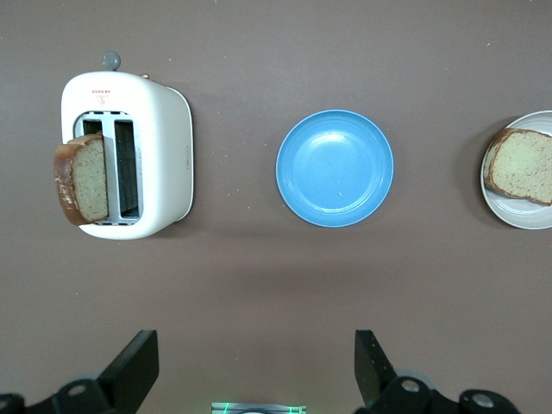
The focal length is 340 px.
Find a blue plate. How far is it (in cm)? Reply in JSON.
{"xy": [334, 168], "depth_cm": 58.3}
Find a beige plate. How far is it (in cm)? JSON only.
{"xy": [517, 214], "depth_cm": 58.1}
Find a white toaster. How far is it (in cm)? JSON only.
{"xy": [165, 154], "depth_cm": 45.6}
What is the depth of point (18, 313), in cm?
66.4
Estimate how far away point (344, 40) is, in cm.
55.0
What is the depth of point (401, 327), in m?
0.640
